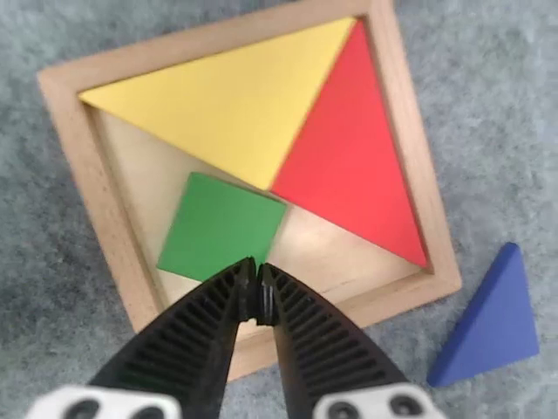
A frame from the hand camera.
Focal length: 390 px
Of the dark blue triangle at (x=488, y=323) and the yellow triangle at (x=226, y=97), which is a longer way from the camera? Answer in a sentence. Looking at the dark blue triangle at (x=488, y=323) and the yellow triangle at (x=226, y=97), the one further back is the dark blue triangle.
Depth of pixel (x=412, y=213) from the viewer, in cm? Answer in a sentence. In this image, the depth of pixel (x=412, y=213) is roughly 15.3 cm.
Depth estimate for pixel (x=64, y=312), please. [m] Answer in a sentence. The camera is separated from pixel (x=64, y=312) by 0.140 m.
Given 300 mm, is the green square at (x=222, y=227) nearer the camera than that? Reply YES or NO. YES
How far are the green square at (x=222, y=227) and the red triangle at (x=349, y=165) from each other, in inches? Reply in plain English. Straight-line distance, the green square at (x=222, y=227) to the red triangle at (x=349, y=165): 2.0 in.
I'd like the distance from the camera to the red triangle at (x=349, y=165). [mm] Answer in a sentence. The camera is separated from the red triangle at (x=349, y=165) by 145 mm.
